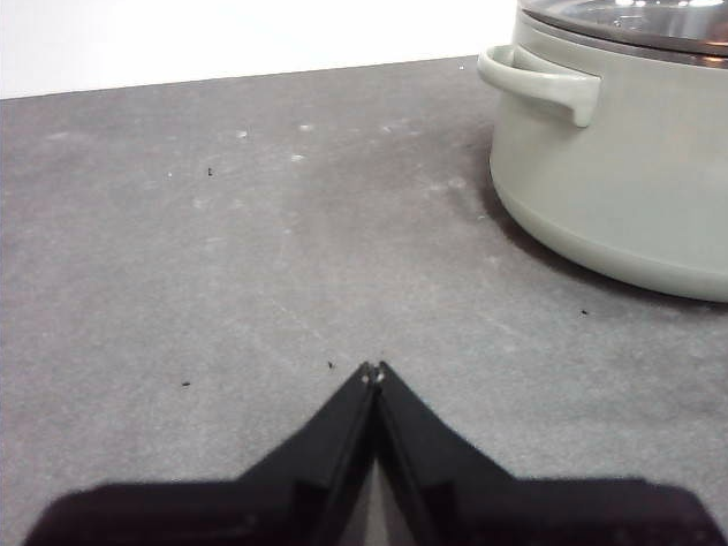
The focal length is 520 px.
As far as I can tell, the point at (611, 218) is twenty-seven centimetres from the camera.
As far as I can tell, the point at (52, 95) is sixty-four centimetres from the camera.
As far as I can tell, the point at (645, 114) is twenty-four centimetres from the camera.
As far as I can tell, the point at (553, 522) is five centimetres from the camera.
As far as I can tell, the point at (209, 114) is fifty-seven centimetres from the camera.
